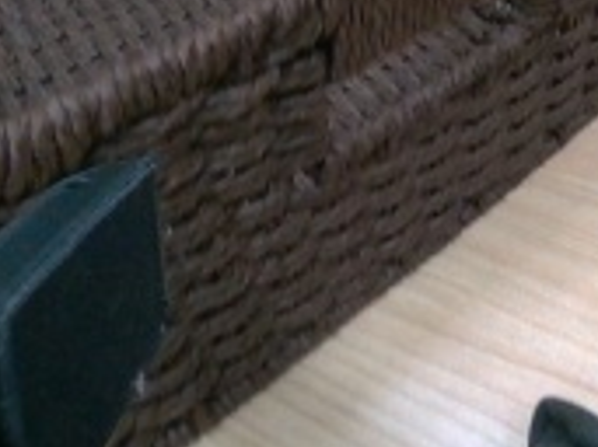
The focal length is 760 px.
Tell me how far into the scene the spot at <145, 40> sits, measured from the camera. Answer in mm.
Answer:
361 mm.
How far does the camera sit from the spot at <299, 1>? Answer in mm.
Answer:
164 mm.
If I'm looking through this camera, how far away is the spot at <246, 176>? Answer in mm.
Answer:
181 mm.
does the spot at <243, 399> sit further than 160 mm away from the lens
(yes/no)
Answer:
Yes.
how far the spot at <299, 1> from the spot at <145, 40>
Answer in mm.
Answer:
213 mm.
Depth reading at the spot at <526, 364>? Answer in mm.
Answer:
231 mm.
